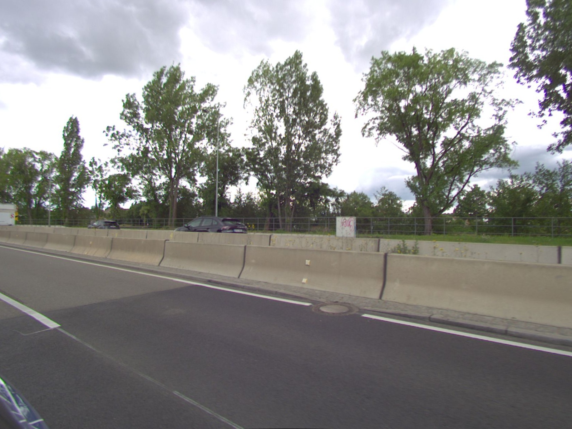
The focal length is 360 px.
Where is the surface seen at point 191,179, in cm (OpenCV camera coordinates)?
(-1464, -530, 5545)

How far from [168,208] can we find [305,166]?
2790cm

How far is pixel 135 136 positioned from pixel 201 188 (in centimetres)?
1064

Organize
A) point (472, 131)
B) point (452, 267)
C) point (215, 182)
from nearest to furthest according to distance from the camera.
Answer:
point (452, 267) → point (472, 131) → point (215, 182)

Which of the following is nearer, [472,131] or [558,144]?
[558,144]

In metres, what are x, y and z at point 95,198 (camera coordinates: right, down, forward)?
(-32.76, -2.75, 61.87)

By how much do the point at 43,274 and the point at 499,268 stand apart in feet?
30.8

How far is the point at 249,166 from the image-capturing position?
39.1m

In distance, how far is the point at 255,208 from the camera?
43.7m

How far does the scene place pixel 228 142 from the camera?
47.1 m

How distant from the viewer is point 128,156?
159 feet

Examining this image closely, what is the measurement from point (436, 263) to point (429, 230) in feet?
80.0

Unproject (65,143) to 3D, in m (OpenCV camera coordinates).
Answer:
(-40.46, -12.65, 65.99)

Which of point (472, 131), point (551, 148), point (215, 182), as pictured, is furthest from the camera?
point (215, 182)

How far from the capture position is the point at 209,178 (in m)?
50.5

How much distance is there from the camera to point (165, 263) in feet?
32.7

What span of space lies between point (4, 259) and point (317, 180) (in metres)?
25.7

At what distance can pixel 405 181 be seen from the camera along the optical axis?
2842 centimetres

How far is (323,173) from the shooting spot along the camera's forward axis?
119ft

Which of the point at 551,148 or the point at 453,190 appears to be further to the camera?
the point at 453,190

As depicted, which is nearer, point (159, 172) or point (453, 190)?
point (453, 190)

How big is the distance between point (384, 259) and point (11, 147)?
9263 cm

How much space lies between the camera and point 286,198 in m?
35.8
